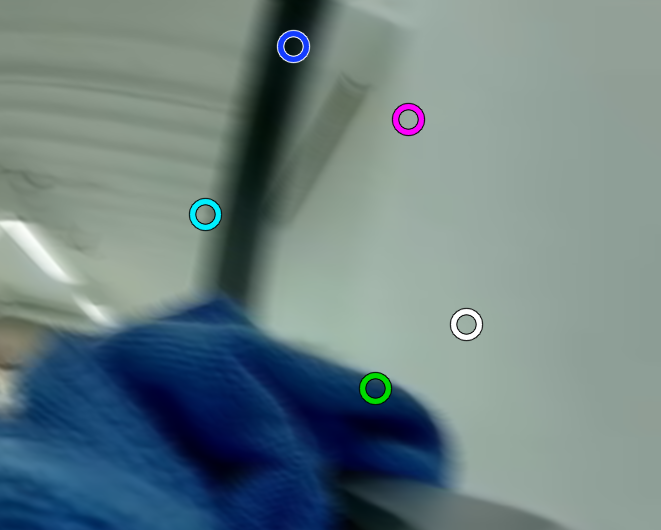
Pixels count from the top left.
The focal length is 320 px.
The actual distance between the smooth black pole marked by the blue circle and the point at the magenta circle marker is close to 76.5 cm.
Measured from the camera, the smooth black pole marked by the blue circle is 11.7 cm away.
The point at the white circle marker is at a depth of 51.3 cm.
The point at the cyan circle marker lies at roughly 227.9 cm from the camera.
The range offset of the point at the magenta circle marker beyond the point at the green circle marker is 70.5 cm.
